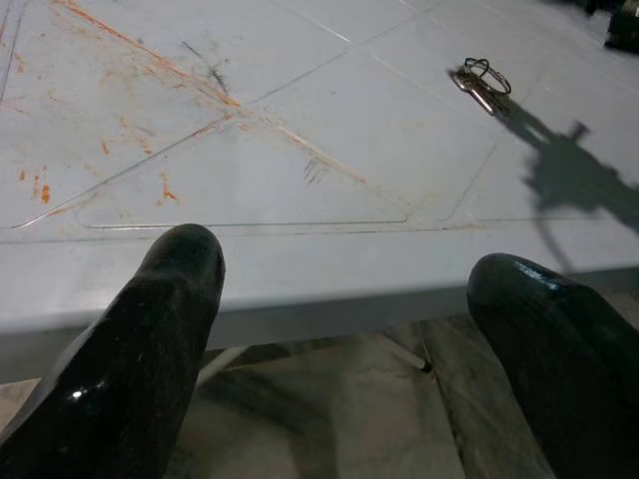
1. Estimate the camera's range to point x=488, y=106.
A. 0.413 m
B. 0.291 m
B.
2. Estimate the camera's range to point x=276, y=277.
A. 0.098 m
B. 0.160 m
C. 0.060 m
B.
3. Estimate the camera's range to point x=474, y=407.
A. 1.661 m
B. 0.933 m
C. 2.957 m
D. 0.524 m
B.
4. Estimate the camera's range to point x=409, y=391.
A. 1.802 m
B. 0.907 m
B.
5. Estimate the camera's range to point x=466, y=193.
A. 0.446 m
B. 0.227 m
B.
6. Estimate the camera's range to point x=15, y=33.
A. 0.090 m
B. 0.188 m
B.
